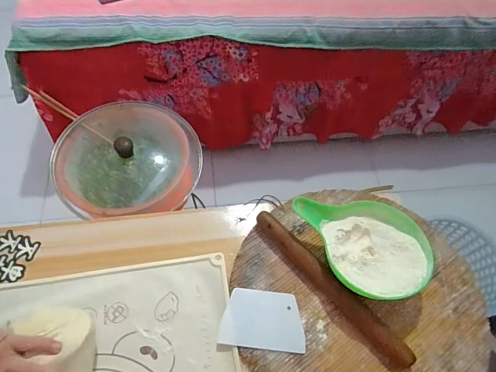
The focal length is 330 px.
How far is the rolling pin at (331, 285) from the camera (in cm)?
48.0
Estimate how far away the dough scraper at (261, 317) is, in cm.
46.9
